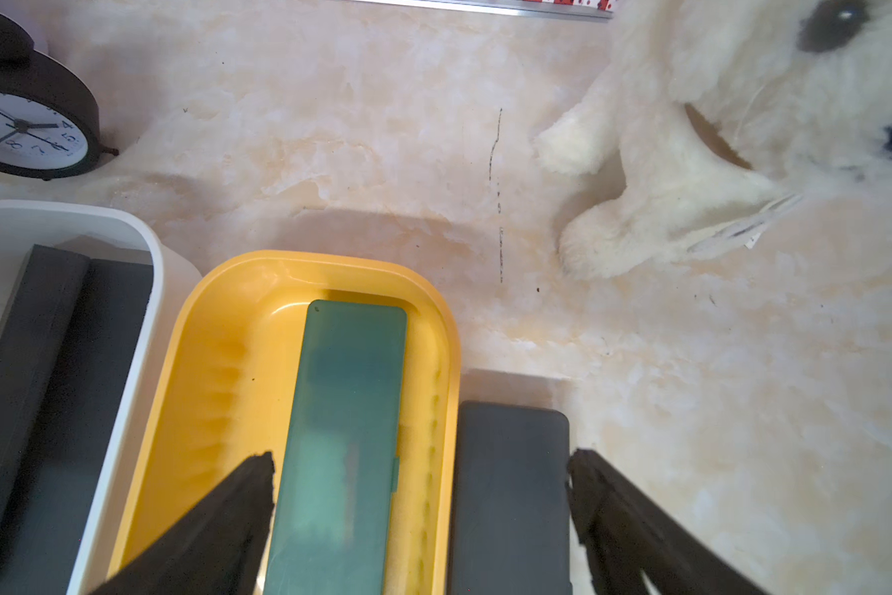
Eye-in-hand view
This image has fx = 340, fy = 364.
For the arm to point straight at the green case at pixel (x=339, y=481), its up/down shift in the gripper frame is 10 centimetres down.
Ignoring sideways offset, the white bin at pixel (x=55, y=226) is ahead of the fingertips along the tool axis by 16 centimetres.
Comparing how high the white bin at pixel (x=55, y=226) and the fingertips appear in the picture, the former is higher.
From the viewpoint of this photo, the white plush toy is 12 centimetres away.
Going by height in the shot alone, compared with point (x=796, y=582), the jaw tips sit higher.
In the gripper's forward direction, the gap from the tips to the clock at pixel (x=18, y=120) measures 21 centimetres.
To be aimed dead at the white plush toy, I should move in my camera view up.
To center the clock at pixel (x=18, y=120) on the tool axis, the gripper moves 30 centimetres left and 8 centimetres up.
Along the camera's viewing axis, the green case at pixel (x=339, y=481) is 21 centimetres out.
